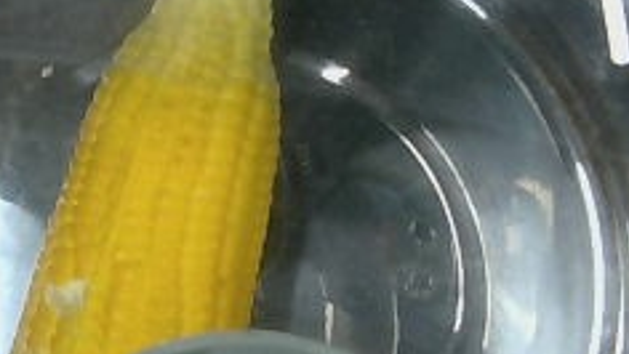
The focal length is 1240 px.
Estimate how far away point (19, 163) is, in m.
0.298
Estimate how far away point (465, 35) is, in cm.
27.3
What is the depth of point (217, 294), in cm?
25.0
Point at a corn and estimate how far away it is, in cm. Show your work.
Pixel: (158, 232)
Opposite edges: (54, 216), (258, 279)
Apparent size = √((258 - 54)² + (279 - 216)²) = 214 px
Real size ≈ 4.4 cm
Depth = focal length · real size / apparent size = 1240 · 4.4 / 214 = 25.5 cm
